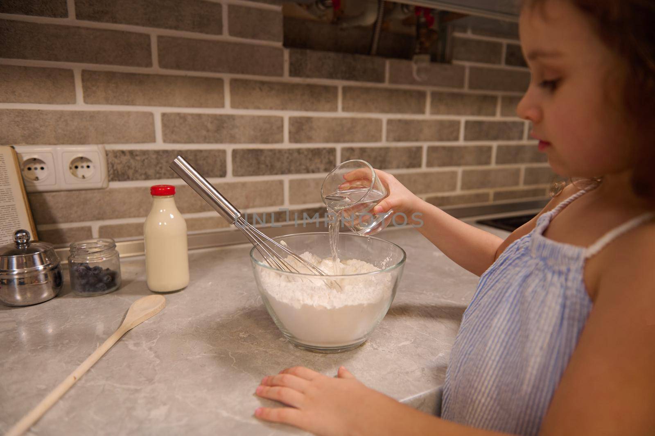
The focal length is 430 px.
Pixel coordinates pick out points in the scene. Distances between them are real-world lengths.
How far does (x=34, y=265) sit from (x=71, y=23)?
19.3 inches

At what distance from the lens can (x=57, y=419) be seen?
0.48 m

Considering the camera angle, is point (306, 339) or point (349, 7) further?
point (349, 7)

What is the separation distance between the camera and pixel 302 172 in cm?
118

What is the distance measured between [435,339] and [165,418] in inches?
16.0

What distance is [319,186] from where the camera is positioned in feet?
3.98

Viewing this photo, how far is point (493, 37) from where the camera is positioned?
1389 millimetres

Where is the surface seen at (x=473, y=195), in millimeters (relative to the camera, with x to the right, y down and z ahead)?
(503, -78, 1496)

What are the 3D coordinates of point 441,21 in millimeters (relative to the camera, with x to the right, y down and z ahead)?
(336, -577, 1274)

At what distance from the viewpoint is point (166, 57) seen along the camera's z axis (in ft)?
3.17

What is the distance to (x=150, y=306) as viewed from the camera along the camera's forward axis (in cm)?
75

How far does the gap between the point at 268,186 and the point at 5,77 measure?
593mm

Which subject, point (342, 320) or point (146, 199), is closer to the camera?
point (342, 320)

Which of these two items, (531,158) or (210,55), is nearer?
(210,55)

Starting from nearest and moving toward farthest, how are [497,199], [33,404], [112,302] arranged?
[33,404] < [112,302] < [497,199]

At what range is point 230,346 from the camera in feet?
2.11

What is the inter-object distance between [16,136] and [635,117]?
1.04 meters

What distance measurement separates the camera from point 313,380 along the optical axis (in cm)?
53

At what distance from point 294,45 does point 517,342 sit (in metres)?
0.93

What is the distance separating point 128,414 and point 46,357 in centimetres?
21

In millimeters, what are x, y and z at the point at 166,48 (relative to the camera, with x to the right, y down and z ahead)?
(-357, -376, 964)

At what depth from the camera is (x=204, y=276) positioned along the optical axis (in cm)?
93

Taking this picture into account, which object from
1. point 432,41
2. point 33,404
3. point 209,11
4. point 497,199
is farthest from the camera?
point 497,199
